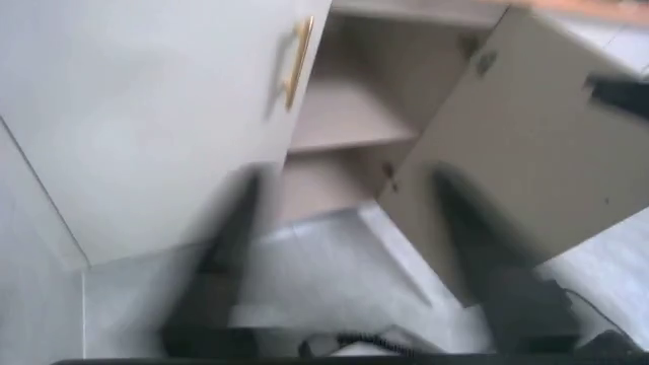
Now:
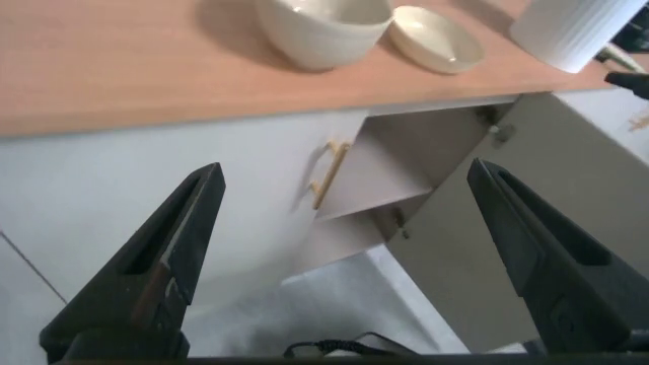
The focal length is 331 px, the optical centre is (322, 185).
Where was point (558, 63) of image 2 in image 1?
out of view
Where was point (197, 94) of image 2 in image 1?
out of view
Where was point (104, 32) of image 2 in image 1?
out of view
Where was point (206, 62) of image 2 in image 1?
out of view
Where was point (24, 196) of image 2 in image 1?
out of view
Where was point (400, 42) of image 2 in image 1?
out of view
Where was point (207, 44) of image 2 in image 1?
out of view
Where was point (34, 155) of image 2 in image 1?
out of view
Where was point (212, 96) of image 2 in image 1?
out of view
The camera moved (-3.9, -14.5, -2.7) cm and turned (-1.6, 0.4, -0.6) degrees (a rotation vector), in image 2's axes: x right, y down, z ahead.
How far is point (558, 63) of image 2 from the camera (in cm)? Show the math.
Same point in image 1: out of view, so can't triangulate
Depth ≈ 56.3 cm
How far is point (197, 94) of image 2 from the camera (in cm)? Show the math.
Same point in image 1: out of view, so can't triangulate
Depth ≈ 28.2 cm
